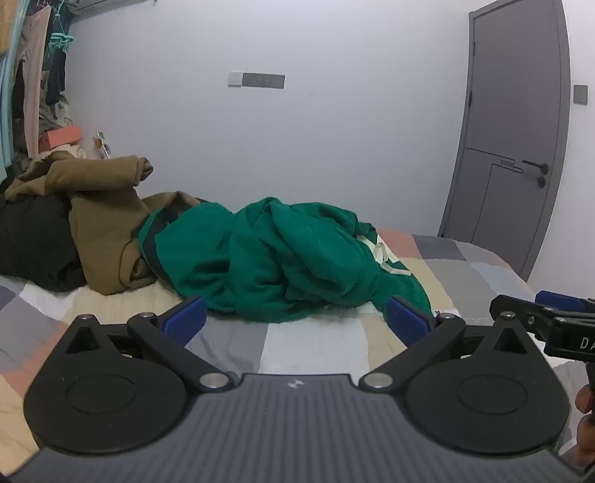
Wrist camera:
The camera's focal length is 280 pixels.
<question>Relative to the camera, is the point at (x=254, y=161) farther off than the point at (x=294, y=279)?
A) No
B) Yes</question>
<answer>B</answer>
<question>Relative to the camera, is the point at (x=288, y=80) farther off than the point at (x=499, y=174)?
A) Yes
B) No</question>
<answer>A</answer>
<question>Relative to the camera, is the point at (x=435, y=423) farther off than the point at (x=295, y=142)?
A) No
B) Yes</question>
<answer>A</answer>
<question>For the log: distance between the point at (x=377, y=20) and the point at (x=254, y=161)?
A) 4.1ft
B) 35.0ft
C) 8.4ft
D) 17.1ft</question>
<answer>A</answer>
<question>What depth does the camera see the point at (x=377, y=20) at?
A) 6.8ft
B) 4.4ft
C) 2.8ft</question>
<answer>B</answer>
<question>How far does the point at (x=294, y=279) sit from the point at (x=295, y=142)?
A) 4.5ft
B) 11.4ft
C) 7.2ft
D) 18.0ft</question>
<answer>A</answer>
